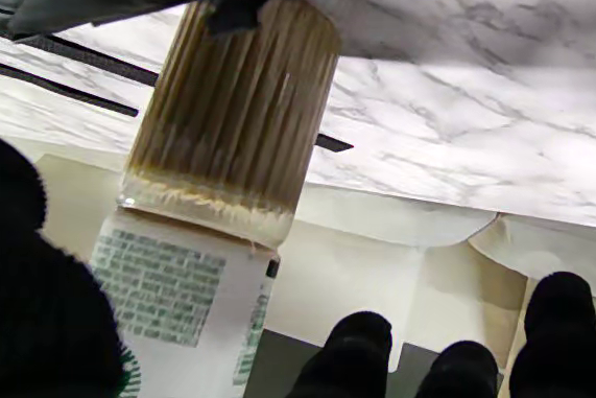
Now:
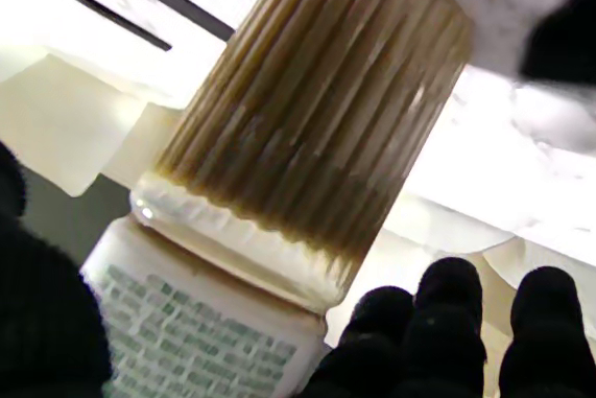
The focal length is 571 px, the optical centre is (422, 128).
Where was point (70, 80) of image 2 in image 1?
[69, 173]
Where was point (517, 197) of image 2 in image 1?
[444, 168]
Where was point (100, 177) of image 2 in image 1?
hidden
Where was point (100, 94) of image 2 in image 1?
[98, 179]
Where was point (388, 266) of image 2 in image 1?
[388, 273]
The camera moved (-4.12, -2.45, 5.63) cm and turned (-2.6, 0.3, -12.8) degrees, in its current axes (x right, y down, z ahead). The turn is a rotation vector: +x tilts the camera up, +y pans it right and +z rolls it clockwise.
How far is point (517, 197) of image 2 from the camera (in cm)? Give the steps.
In image 1: (444, 168)
Lens distortion: small
With the camera's turn undone = (444, 168) rotated by (2.6, -0.3, 12.8) degrees = (434, 146)
Shift in x = 434 - 517 = -83 px
Pixels from centre = 434 - 422 = 12 px
Depth = (focal length * move right - pixels from centre * move ahead) / shift = (571 * (-4.12) - 12 * 5.63) / (-83) = (-2352.52 - 67.56) / (-83) = -2420.08 / (-83) = 29.2 cm
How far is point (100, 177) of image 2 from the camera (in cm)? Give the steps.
In image 1: hidden, so can't triangulate
Estimated depth ≈ 71.8 cm
